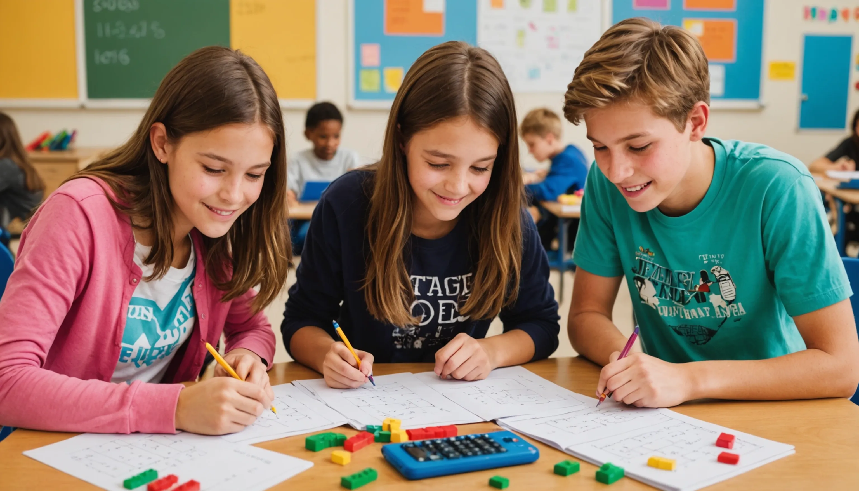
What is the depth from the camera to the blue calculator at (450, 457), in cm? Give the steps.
Edge pixels: (390, 463), (532, 444)
True span across the view ≈ 17.6 cm
Apparent span = √((532 − 390)² + (463 − 444)²) = 143 px
Focal length ≈ 750 px
Distance = focal length × true span ÷ apparent span = 750 × 17.6 ÷ 143 = 92.3 cm
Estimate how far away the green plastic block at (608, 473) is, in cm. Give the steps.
Edge pixels: (595, 473), (624, 473)
True span across the view ≈ 3.4 cm
Apparent span = 624 − 595 = 29 px
Distance = focal length × true span ÷ apparent span = 750 × 3.4 ÷ 29 = 87.9 cm
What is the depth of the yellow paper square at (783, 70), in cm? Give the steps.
Edge pixels: (768, 70), (795, 70)
True span across the view ≈ 21.4 cm
Apparent span = 795 − 768 = 27 px
Distance = focal length × true span ÷ apparent span = 750 × 21.4 ÷ 27 = 594.4 cm
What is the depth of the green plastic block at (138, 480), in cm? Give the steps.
Edge pixels: (123, 486), (157, 472)
True span across the view ≈ 4.1 cm
Apparent span = √((157 − 123)² + (486 − 472)²) = 37 px
Distance = focal length × true span ÷ apparent span = 750 × 4.1 ÷ 37 = 83.1 cm
